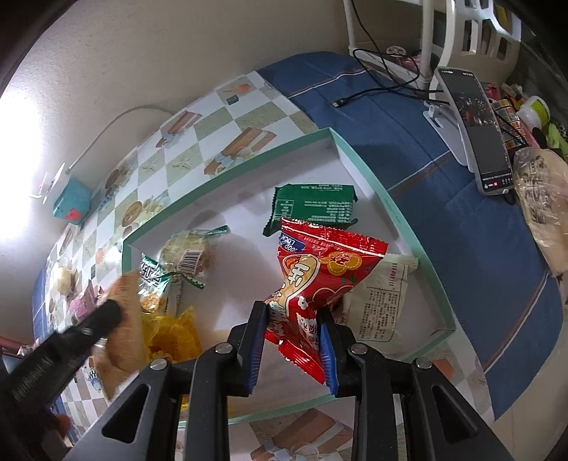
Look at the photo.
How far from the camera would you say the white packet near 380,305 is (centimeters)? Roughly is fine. 15
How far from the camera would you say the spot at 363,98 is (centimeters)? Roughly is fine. 26
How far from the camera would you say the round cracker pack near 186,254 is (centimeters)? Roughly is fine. 19
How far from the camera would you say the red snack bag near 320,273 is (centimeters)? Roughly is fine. 10
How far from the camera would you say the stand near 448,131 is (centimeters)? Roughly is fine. 21
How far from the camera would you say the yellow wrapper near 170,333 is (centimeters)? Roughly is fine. 16
